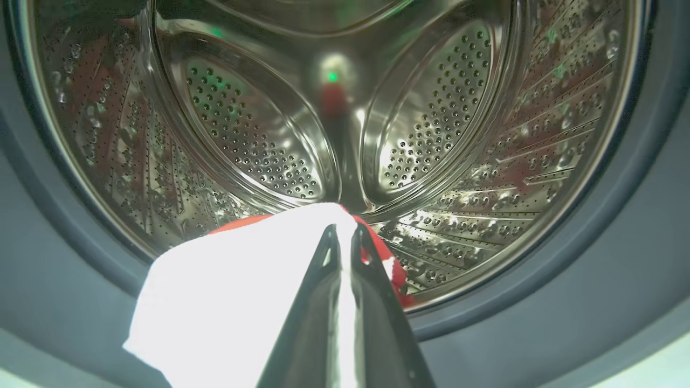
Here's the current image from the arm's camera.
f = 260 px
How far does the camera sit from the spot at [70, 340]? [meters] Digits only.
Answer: 0.124
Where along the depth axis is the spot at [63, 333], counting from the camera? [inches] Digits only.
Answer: 4.8
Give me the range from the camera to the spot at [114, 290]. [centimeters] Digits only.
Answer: 15.5
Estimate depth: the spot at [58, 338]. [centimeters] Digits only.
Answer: 12.0
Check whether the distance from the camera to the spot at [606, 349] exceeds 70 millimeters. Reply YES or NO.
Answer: YES
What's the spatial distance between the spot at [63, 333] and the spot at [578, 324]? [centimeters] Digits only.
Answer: 25.5
